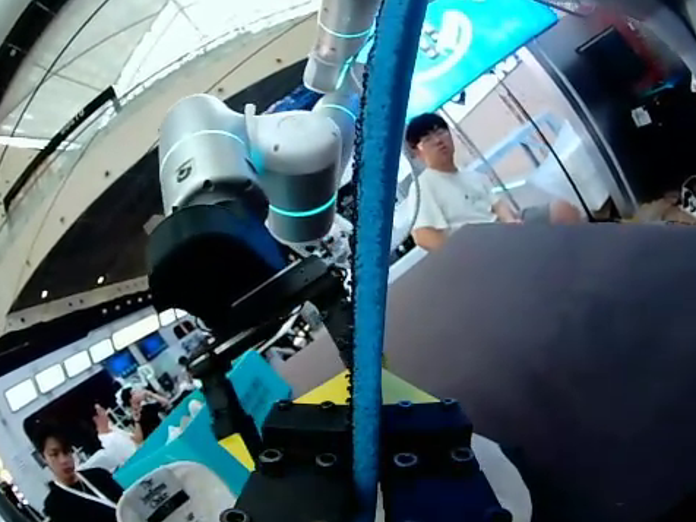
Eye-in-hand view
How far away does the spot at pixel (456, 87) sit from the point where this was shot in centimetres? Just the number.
129.3

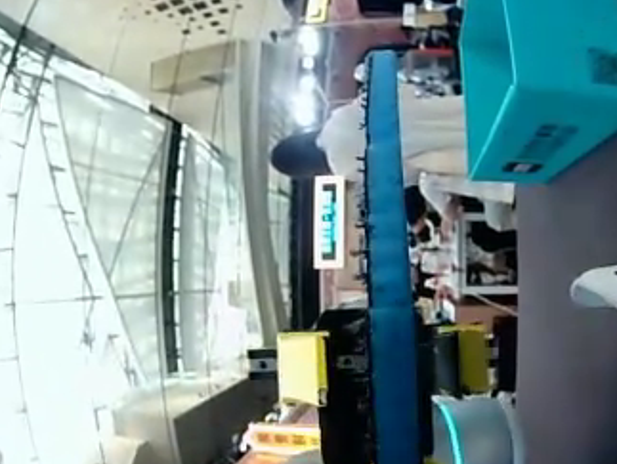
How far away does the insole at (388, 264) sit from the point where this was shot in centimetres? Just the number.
7.2

